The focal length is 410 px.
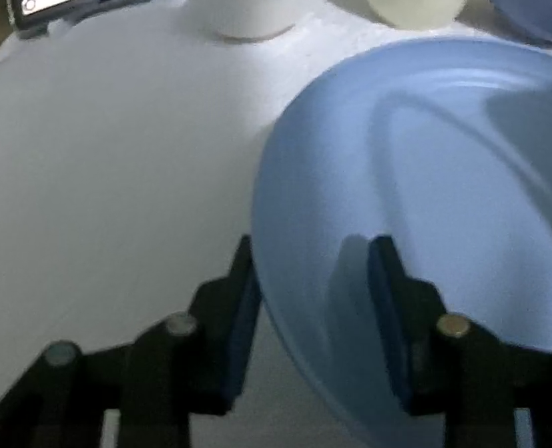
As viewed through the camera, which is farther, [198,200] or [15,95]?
[15,95]

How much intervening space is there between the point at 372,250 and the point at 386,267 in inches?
0.54

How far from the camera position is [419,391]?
71 millimetres

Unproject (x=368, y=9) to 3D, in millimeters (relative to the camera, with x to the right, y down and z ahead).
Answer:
(89, -207, 353)

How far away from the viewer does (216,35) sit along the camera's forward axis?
1.103ft

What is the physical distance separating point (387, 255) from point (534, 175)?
9.5cm

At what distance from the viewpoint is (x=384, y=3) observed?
305 mm

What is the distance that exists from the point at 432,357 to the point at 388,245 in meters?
0.044

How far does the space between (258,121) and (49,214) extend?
145 mm

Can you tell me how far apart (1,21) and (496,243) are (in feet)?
1.725

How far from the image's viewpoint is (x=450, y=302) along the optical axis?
0.424 feet

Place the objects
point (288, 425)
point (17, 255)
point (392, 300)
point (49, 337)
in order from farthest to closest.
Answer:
point (17, 255), point (49, 337), point (288, 425), point (392, 300)

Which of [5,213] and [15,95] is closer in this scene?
[5,213]

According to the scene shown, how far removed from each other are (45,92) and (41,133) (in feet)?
0.200

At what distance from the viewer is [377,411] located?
9.6cm

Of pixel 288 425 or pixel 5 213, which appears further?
pixel 5 213

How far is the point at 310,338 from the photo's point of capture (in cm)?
10.8

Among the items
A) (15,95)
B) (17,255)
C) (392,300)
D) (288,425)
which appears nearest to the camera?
(392,300)

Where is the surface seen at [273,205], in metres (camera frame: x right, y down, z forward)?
(-0.001, -0.006, 0.128)

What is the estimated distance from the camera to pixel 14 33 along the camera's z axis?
0.393 metres

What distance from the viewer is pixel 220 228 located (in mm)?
208

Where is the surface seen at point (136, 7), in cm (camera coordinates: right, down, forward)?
(-16.3, -23.4, 39.4)

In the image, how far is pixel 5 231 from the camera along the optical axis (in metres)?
0.212
